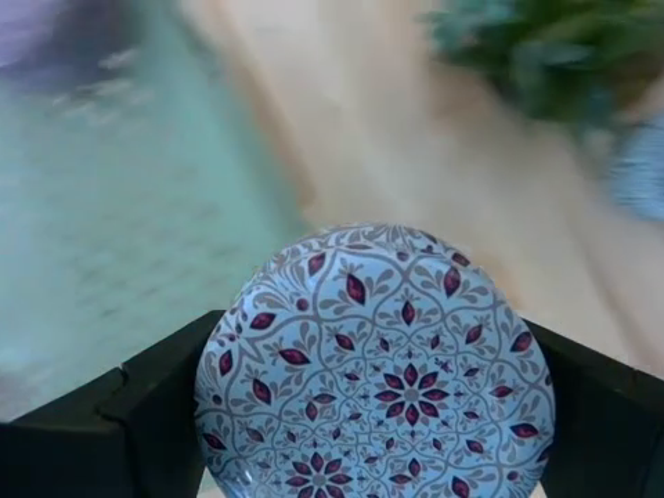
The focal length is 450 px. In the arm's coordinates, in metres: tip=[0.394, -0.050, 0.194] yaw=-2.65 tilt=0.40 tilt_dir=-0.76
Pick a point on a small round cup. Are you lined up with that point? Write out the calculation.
Small round cup: at (376, 367)
Spot straight below the gripper: (363, 332)
Offset right in the image ≈ 0.004 m
Offset up in the image ≈ -0.001 m
Image right, in the arm's axes = (cos(yaw), sin(yaw)) = (cos(-2.65), sin(-2.65)) = (-0.882, -0.472)
Image up, in the arm's axes = (-sin(yaw), cos(yaw)) = (0.472, -0.882)
Move = offset right · image right + offset up · image up = 0.004 · (-0.882, -0.472) + (-0.001) · (0.472, -0.882) = (-0.004, -0.001) m
New position = tip + move = (0.394, -0.050) + (-0.004, -0.001) = (0.390, -0.051) m
Distance to move = √((-0.004)² + (-0.001)²) = 0.004 m
Lined up (within 0.02 m)? 0.004 < 0.02, so yes
